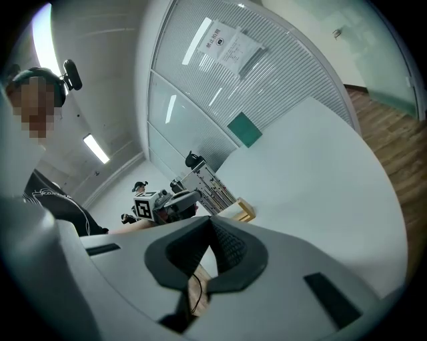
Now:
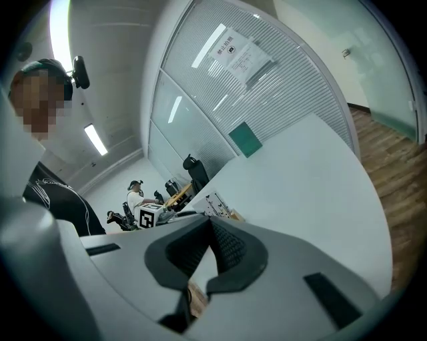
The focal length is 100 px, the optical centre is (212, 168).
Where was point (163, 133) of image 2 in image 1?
[162, 134]
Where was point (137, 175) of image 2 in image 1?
[142, 177]
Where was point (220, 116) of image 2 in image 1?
[217, 109]
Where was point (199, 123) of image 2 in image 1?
[197, 119]
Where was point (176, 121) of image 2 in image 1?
[173, 120]
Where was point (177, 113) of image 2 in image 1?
[173, 112]
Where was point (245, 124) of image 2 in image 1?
[242, 115]
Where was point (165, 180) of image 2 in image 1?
[170, 180]
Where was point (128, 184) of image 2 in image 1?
[133, 186]
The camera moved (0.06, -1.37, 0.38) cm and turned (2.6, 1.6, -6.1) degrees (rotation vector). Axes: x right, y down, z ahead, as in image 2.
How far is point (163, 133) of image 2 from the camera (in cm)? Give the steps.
Same point in image 1: (162, 134)
Lens distortion: small
Corrected for the turn = (162, 134) rotated by (-2.6, -1.6, 6.1) degrees = (163, 133)
Disparity in x = 163 - 163 = 0 px, too small to triangulate
Depth ~ 194.1 cm
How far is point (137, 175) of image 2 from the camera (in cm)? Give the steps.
Same point in image 1: (142, 177)
Lens distortion: too large to triangulate
Depth ~ 341.6 cm
